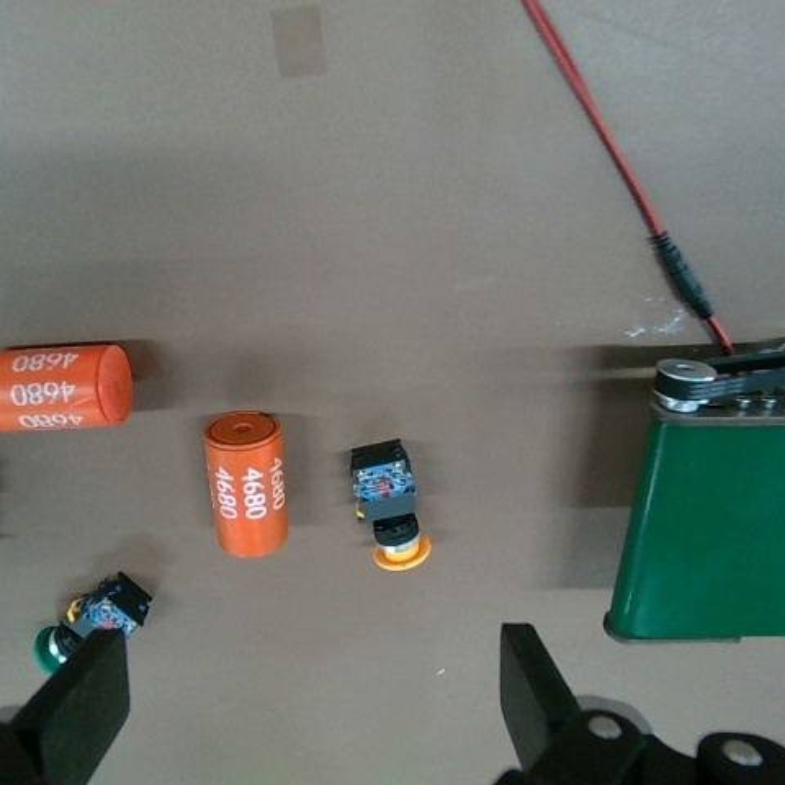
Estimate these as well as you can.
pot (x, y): Not in view.
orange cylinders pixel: (246, 484)
